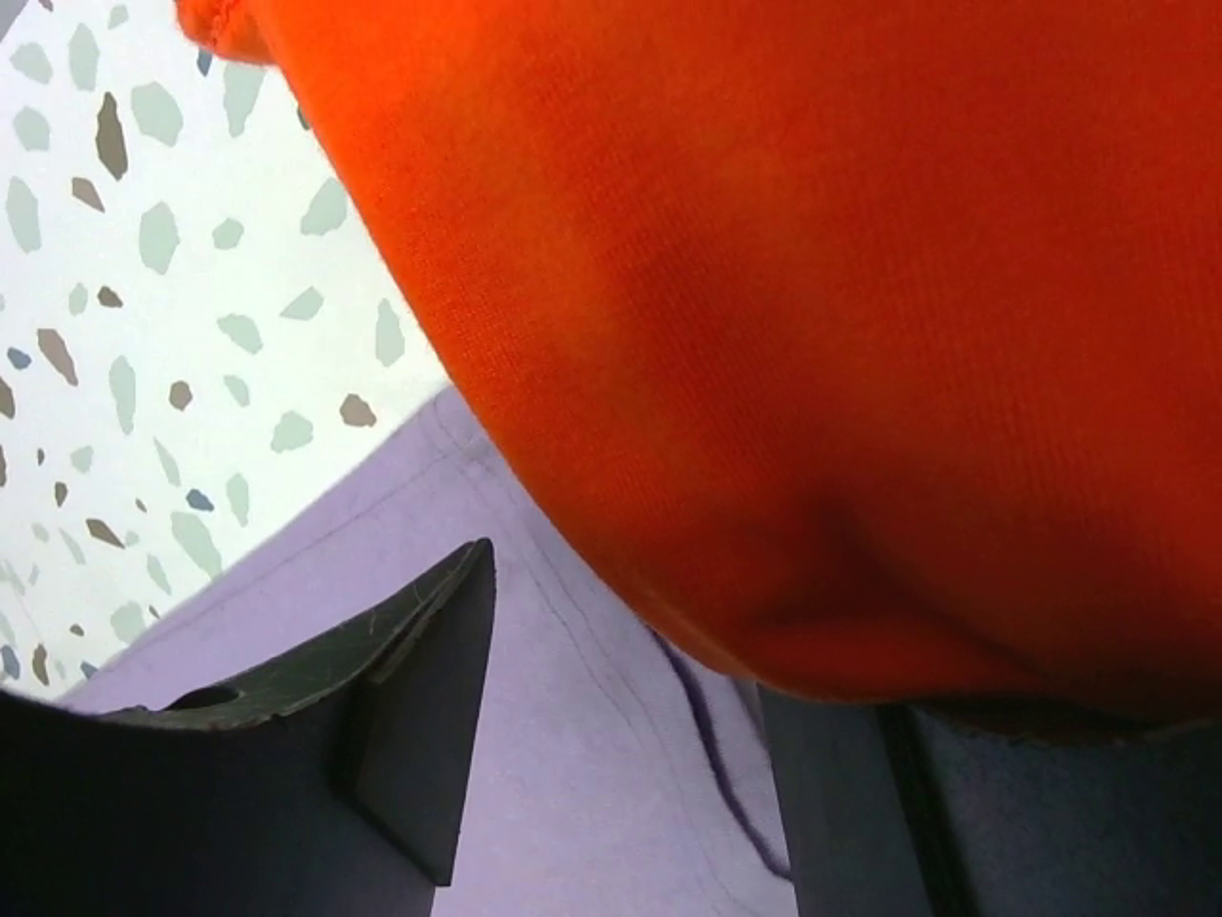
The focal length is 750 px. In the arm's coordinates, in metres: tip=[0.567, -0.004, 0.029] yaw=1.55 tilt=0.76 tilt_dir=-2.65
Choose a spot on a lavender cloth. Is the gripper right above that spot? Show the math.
Lavender cloth: at (596, 807)
Going straight down, the gripper lands at: (646, 540)
Offset right in the image ≈ -0.015 m
Offset up in the image ≈ -0.073 m
Image right, in the arm's axes = (cos(yaw), sin(yaw)) = (cos(1.55), sin(1.55)) = (0.021, 1.000)
Image up, in the arm's axes = (-sin(yaw), cos(yaw)) = (-1.000, 0.021)
Move = offset right · image right + offset up · image up = -0.015 · (0.021, 1.000) + (-0.073) · (-1.000, 0.021) = (0.073, -0.017) m
Target = tip + move = (0.567, -0.004) + (0.073, -0.017) = (0.640, -0.021) m
Distance to move = √(0.073² + (-0.017)²) = 0.075 m
Lined up (within 0.02 m)? 0.075 ≥ 0.02, so no
